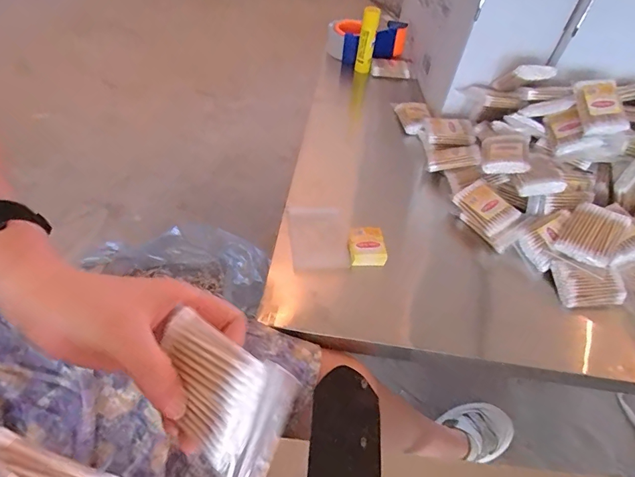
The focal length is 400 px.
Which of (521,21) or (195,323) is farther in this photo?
(521,21)

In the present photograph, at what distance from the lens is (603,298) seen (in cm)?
46.9

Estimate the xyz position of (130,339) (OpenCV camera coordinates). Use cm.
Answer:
(-10.0, 5.4, 21.4)

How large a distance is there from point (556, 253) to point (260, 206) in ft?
3.94

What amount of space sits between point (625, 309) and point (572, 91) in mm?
290

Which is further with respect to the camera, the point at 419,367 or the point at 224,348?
the point at 419,367

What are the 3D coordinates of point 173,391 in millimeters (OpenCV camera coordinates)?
(-76, 81, 212)

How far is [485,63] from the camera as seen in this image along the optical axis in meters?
0.66

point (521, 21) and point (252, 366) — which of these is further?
point (521, 21)

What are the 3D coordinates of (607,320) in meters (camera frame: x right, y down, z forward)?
(0.338, 0.095, 0.465)

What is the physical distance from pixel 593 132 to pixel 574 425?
0.75 metres

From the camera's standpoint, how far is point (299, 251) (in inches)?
19.24

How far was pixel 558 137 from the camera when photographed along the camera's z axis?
0.56 metres

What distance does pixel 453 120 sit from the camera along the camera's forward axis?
63.8cm

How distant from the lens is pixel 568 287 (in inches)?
18.25

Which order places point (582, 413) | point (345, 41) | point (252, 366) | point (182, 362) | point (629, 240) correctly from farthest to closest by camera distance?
point (582, 413) > point (345, 41) > point (629, 240) > point (182, 362) > point (252, 366)

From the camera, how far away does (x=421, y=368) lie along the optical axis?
931 millimetres

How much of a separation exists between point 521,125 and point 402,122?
0.599ft

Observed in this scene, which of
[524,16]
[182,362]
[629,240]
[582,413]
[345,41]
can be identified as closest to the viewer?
[182,362]

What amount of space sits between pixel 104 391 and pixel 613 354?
0.52m

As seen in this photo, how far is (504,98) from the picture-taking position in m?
0.59

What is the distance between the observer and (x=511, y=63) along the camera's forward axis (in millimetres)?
631

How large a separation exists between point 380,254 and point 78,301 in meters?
0.33
